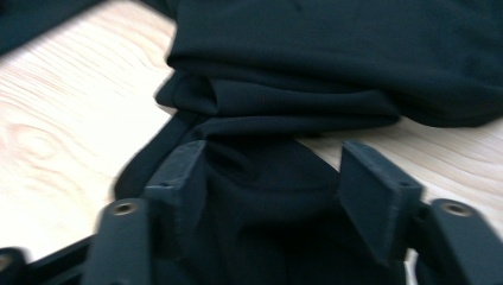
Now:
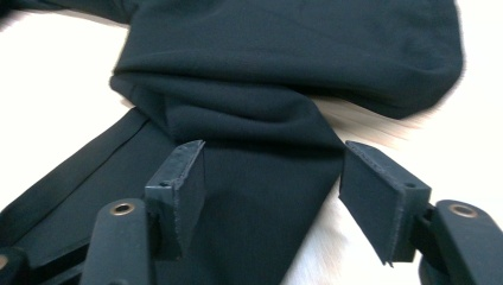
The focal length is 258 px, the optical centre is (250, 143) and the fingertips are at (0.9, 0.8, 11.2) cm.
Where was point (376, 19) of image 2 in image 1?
[438, 37]
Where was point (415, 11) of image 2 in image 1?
[483, 32]
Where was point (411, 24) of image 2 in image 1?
[476, 45]
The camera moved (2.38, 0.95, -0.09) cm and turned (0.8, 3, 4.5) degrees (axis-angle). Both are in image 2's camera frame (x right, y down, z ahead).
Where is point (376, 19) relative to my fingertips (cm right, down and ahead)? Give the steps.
In image 1: (438, 37)
Lens distortion: small
With the camera's turn undone = (438, 37) rotated by (-0.8, -3, -4.5) degrees = (409, 31)
Parallax in x = 409 − 376 = 33 px
Pixels from centre = 409 − 250 = 159 px
Depth = (focal length × move right − pixels from centre × move ahead) ÷ parallax = (258 × 2.38 − 159 × (-0.09)) ÷ 33 = (614.04 − (-14.31)) ÷ 33 = 628.35 ÷ 33 = 19.0 cm
Right of the camera = (x − centre x) × depth ÷ focal length = (376 − 250) × 19.0 ÷ 258 = 9.3 cm
Down from the camera = (y − centre y) × depth ÷ focal length = (19 − 143) × 19.0 ÷ 258 = -9.1 cm
Offset = (right, down, depth) − fingertips = (9.3, -9.1, 19.0) − (0.9, 0.8, 11.2) = (8.4, -9.9, 7.8) cm
Between the fingers? no
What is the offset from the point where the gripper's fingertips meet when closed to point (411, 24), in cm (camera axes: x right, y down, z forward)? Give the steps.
In image 1: (476, 45)
Lens distortion: small
With the camera's turn undone = (476, 45) rotated by (-0.8, -3, -4.5) degrees = (444, 37)
Parallax in x = 444 − 411 = 33 px
Pixels from centre = 444 − 250 = 194 px
Depth = (focal length × move right − pixels from centre × move ahead) ÷ parallax = (258 × 2.38 − 194 × (-0.09)) ÷ 33 = (614.04 − (-17.46)) ÷ 33 = 631.5 ÷ 33 = 19.1 cm
Right of the camera = (x − centre x) × depth ÷ focal length = (411 − 250) × 19.1 ÷ 258 = 11.9 cm
Down from the camera = (y − centre y) × depth ÷ focal length = (24 − 143) × 19.1 ÷ 258 = -8.8 cm
Offset = (right, down, depth) − fingertips = (11.9, -8.8, 19.1) − (0.9, 0.8, 11.2) = (11.0, -9.6, 7.9) cm
Between the fingers? no
